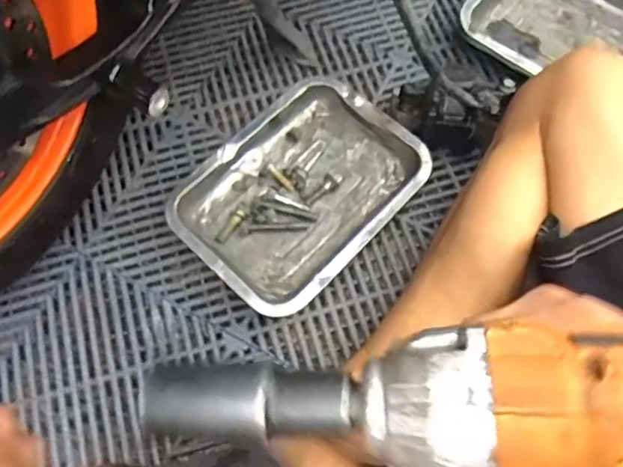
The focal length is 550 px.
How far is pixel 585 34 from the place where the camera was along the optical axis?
0.679 metres

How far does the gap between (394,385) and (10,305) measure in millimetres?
525

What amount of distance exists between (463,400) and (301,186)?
456mm

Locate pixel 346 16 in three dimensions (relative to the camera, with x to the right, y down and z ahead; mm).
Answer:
(45, -281, 709)

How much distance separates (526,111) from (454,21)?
252mm

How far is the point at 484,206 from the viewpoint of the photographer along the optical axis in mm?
501

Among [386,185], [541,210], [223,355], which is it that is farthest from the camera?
[386,185]

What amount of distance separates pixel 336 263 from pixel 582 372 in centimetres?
38.0

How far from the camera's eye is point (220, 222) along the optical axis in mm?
595

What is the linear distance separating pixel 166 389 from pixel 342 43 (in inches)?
22.84

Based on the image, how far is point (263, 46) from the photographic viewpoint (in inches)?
27.28

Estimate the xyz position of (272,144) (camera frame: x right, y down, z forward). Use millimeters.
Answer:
(-44, -102, 628)

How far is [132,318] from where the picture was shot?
1.864 feet

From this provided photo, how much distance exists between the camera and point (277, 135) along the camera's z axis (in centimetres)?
63.4

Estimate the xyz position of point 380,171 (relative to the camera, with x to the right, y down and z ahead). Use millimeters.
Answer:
(78, -70, 619)

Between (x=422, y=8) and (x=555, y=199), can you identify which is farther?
(x=422, y=8)

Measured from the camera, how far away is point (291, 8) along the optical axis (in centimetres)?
72.1

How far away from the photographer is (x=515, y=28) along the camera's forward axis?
2.233ft

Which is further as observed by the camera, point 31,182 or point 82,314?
point 82,314

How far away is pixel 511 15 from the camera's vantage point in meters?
0.683

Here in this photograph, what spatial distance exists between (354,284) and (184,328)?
18.2 centimetres

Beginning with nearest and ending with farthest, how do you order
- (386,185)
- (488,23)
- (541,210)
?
(541,210)
(386,185)
(488,23)

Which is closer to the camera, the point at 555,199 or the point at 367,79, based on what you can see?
the point at 555,199
